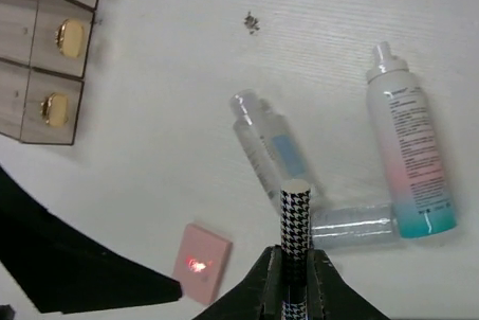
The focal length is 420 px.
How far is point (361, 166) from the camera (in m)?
0.37
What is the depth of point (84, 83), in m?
0.48
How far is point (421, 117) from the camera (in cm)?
31.4
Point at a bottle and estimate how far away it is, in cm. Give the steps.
Pixel: (395, 100)
Edges: (381, 44), (430, 235)
Size in pixels = √((430 - 381)² + (235 - 44)²) = 197 px
True size ≈ 15.5 cm
Depth = focal length × true size / size in pixels = 420 × 15.5 / 197 = 33.0 cm
